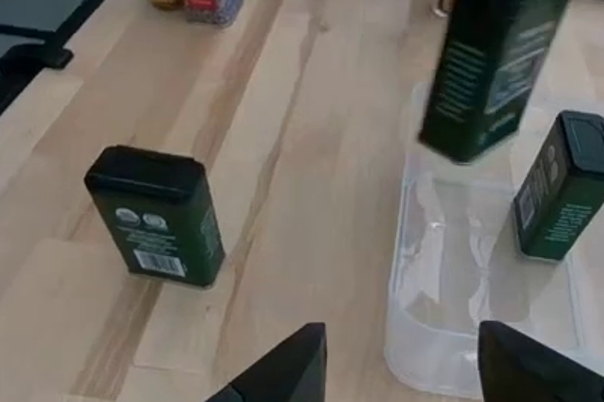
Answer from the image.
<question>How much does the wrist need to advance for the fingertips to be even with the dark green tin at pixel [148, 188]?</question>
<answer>14.6cm.</answer>
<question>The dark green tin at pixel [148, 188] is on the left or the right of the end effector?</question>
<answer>Left.</answer>
